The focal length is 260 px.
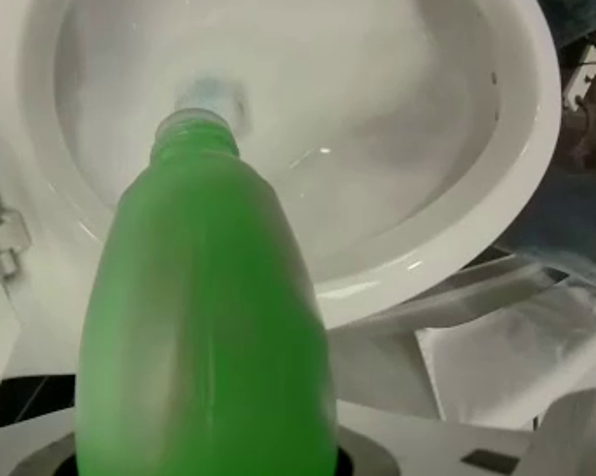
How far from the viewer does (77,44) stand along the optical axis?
132mm

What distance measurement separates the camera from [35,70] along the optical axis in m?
0.097

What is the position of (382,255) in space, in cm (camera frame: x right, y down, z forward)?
(5.6, 1.1, 18.4)

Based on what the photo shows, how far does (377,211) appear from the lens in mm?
247

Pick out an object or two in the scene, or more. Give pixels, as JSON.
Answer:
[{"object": "white toilet bowl", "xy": [516, 75]}]

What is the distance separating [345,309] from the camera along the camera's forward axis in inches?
6.94

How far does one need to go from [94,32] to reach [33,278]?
0.693ft

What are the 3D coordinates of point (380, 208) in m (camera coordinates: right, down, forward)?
(0.075, -0.026, 0.249)

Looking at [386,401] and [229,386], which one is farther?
[386,401]

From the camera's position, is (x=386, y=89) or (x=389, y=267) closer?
(x=389, y=267)

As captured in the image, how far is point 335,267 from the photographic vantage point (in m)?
0.182

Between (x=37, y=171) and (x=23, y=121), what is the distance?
35 mm

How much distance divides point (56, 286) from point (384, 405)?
1.499 ft

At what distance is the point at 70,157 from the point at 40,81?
0.191ft

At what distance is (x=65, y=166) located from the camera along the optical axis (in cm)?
12.2

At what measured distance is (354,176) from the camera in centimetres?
27.1

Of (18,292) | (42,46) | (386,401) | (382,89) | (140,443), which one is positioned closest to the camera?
(140,443)

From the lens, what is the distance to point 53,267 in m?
0.122
